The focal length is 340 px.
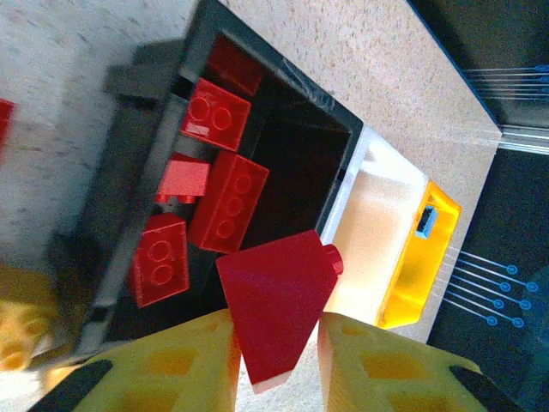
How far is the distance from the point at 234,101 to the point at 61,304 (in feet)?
0.452

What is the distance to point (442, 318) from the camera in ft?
2.384

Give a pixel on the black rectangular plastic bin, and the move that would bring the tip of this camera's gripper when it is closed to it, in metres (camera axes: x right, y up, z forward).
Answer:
[296, 163], offset (0.013, 0.062, 0.127)

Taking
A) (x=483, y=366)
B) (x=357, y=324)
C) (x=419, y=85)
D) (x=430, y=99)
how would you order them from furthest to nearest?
(x=483, y=366) → (x=430, y=99) → (x=419, y=85) → (x=357, y=324)

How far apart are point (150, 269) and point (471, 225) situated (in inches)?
28.19

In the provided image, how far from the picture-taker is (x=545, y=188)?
633 millimetres

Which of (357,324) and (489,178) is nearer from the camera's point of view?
(357,324)

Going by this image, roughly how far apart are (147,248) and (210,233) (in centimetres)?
4.2

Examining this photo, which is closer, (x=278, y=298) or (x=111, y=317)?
(x=278, y=298)

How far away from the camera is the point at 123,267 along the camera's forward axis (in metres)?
0.125

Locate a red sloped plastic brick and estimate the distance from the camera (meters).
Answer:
(279,313), 0.084 meters

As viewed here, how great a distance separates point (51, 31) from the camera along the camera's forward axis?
152 mm

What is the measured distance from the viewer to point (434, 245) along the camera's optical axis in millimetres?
381

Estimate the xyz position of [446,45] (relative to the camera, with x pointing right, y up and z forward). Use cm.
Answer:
(21.8, 20.2, 41.9)

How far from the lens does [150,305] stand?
0.705 ft

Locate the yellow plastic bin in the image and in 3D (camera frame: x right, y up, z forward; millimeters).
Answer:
(412, 266), at (162, -72, 392)

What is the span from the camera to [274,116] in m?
0.231

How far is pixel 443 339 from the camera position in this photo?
28.35 inches

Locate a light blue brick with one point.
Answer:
(426, 222)

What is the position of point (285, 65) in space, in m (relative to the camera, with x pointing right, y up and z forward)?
(0.005, 0.062, 0.149)

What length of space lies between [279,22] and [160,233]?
16.6 cm
